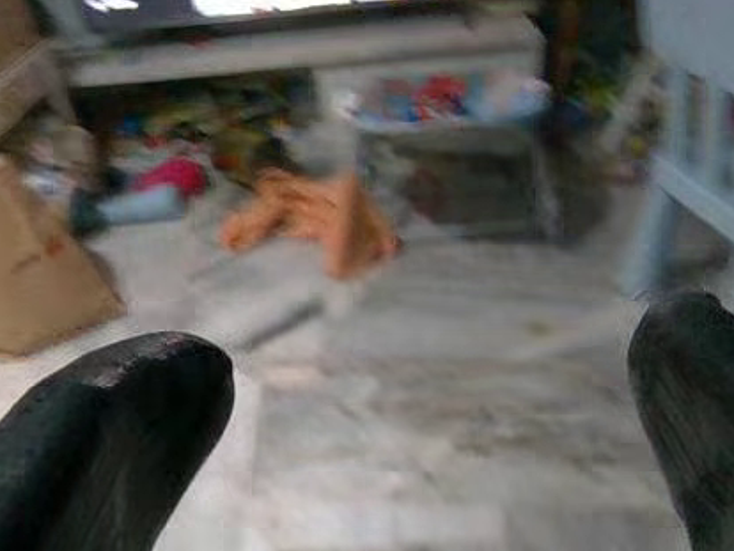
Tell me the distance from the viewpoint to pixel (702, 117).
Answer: 114.0 centimeters
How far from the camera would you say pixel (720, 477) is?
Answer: 7.9 centimeters
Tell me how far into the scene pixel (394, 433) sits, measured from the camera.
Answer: 113.5 centimeters
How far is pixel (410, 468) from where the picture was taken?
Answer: 107.3 centimeters
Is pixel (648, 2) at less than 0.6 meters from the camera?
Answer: no
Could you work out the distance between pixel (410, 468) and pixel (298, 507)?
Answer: 17.6 centimeters
